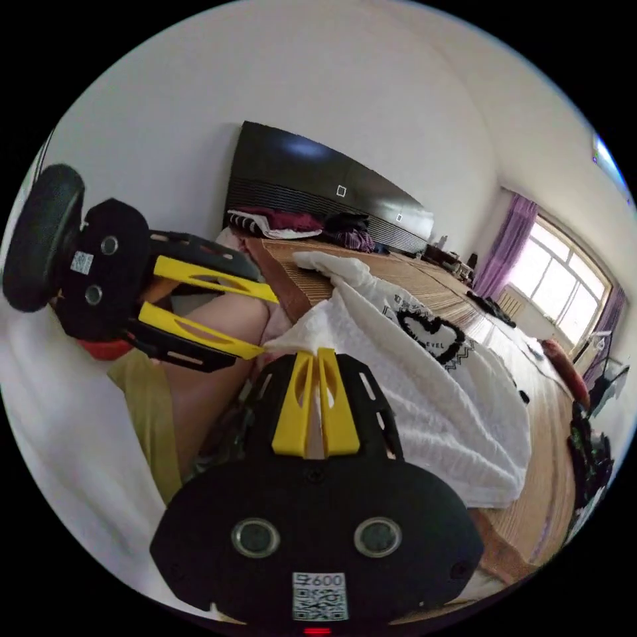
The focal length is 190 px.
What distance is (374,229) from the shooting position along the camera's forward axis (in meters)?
2.36

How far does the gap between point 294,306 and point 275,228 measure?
2.506 feet

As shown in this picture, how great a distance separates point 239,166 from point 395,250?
8.314ft

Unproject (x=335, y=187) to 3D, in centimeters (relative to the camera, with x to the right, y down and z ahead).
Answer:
(18.3, -153.5, 174.5)

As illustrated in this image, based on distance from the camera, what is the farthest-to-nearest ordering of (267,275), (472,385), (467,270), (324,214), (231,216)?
1. (467,270)
2. (324,214)
3. (231,216)
4. (267,275)
5. (472,385)

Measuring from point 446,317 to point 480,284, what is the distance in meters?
6.14

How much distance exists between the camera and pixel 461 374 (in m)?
0.45

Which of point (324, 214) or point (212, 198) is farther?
point (324, 214)

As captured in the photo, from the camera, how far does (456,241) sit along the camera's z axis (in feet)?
12.59

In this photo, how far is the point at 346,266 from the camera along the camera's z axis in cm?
75.2

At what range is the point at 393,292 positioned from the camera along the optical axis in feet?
2.51

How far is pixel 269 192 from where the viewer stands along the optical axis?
1.50 metres

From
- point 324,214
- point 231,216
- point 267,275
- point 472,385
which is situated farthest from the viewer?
point 324,214

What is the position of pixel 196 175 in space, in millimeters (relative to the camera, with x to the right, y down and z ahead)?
(-1100, -1362, 1146)

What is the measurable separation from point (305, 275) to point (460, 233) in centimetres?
517.5

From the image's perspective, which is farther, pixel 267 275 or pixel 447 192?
pixel 447 192

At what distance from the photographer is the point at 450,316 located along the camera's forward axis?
923mm

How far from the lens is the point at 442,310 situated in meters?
0.96

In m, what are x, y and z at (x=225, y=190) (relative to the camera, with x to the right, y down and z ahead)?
(-0.885, -1.291, 1.374)

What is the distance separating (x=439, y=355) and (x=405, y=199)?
2.81 meters

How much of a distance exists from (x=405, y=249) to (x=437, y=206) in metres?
1.20

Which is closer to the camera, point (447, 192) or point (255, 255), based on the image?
point (255, 255)

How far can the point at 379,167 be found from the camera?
180.0 cm
